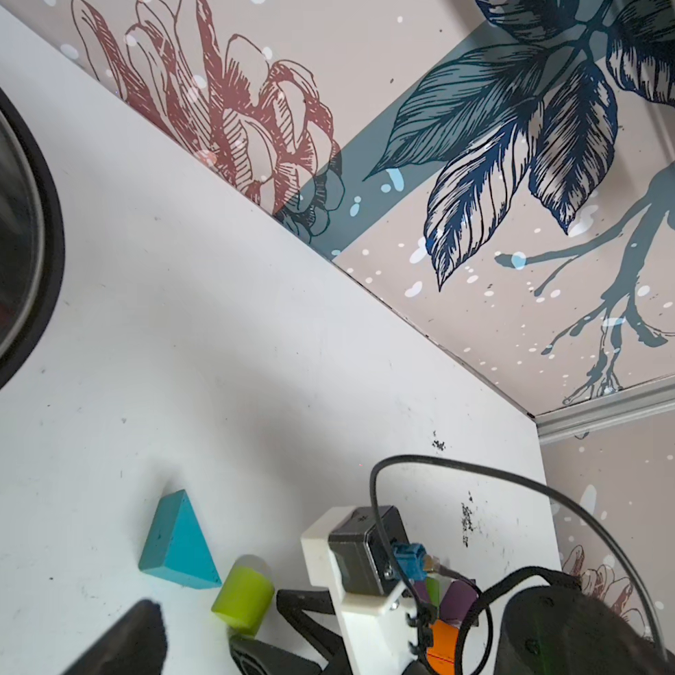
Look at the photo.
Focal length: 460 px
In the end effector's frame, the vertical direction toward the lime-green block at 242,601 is down.
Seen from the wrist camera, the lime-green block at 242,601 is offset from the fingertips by 79 millimetres to the left.
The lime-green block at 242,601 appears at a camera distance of 298 millimetres.
